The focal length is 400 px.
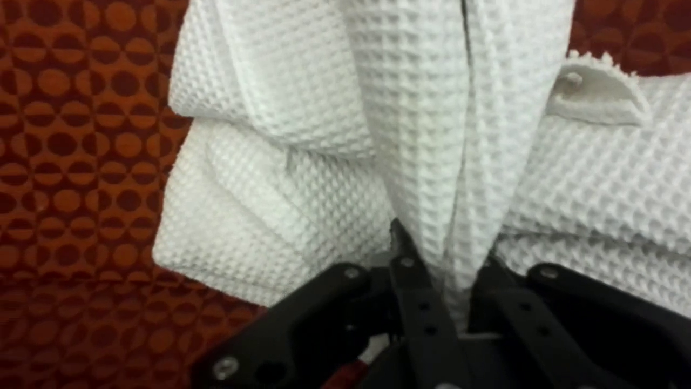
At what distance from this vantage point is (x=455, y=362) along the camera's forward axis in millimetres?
77

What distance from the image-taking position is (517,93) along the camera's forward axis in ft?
0.365

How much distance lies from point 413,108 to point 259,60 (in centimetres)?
6.2

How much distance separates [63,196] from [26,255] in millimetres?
39

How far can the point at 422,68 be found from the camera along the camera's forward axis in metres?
0.109

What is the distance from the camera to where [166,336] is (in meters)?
0.207

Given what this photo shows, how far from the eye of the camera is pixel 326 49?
136 millimetres

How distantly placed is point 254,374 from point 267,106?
0.093 m

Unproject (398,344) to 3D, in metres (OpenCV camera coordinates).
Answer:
(0.012, 0.035, 0.094)

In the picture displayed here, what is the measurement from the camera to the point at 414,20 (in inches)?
4.19

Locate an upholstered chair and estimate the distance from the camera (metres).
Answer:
(81, 151), 0.195 metres

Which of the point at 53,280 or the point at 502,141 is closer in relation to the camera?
the point at 502,141

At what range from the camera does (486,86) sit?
0.365 ft

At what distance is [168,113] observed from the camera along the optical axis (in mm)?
194

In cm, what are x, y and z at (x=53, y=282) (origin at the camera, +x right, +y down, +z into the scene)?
(-15.8, 4.7, 21.3)

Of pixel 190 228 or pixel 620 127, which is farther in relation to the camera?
pixel 190 228

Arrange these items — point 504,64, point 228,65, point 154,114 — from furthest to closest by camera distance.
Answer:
point 154,114 > point 228,65 > point 504,64

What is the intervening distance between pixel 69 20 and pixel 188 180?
8.7 cm
